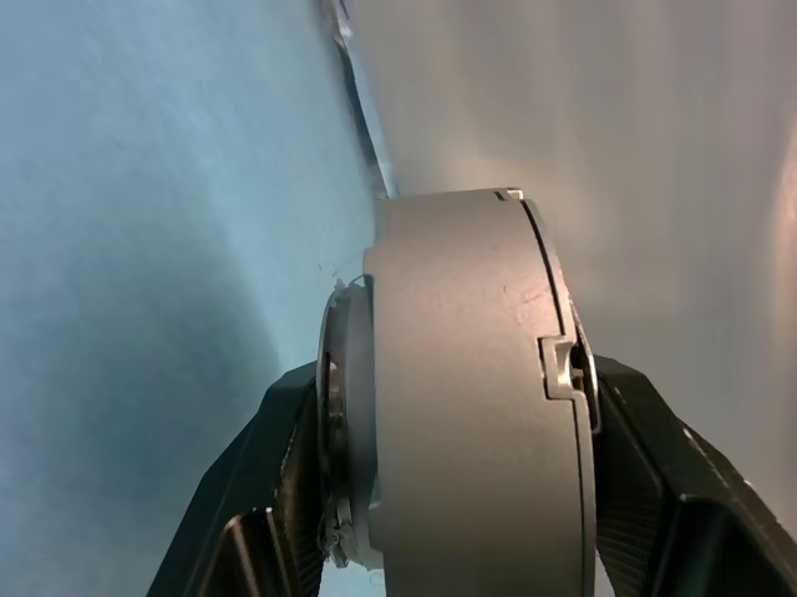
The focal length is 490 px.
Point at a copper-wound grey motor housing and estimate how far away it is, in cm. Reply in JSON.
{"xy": [457, 372], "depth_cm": 6.8}
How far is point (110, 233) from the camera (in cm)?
12.9
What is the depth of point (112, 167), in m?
0.134
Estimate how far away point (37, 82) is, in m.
0.116
